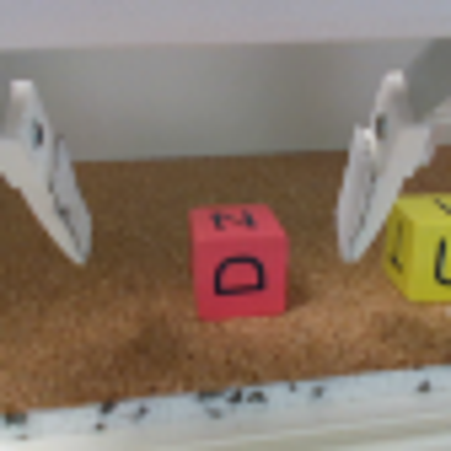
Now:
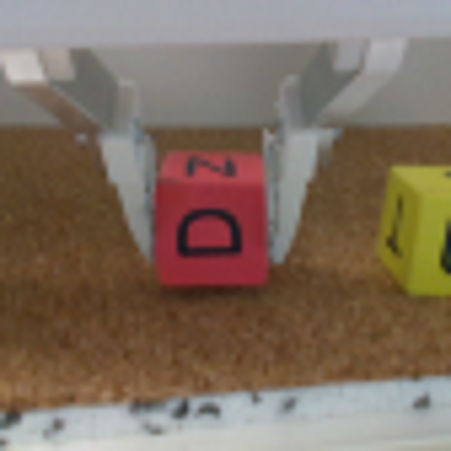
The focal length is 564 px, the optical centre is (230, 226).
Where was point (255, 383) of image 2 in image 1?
[292, 375]
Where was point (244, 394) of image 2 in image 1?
[283, 384]
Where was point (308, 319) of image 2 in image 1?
[329, 324]
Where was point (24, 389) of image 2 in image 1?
[116, 384]
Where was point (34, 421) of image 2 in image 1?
[126, 409]
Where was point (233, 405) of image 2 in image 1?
[275, 392]
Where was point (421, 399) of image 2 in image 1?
[423, 385]
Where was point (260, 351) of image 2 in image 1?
[293, 351]
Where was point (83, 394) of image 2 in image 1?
[162, 386]
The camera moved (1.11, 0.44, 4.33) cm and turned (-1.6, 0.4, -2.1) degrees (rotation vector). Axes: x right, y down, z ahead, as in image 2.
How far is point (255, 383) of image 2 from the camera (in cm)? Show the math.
In image 1: (292, 375)
Lens distortion: small
Without the rotation = (292, 375) rotated by (1.6, -0.4, 2.1) degrees = (282, 360)
Parallax in x = 282 - 255 = 27 px
Pixels from centre = 282 - 230 = 52 px
Depth = (focal length · move right - pixels from centre · move ahead) / parallax = (564 · 1.11 - 52 · 4.33) / 27 = (626.04 - 225.16) / 27 = 400.88 / 27 = 14.8 cm
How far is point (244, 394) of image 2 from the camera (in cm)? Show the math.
In image 1: (283, 384)
Lens distortion: small
Without the rotation = (283, 384) rotated by (1.6, -0.4, 2.1) degrees = (273, 369)
Parallax in x = 273 - 244 = 29 px
Pixels from centre = 273 - 230 = 43 px
Depth = (focal length · move right - pixels from centre · move ahead) / parallax = (564 · 1.11 - 43 · 4.33) / 29 = (626.04 - 186.19) / 29 = 439.85 / 29 = 15.2 cm
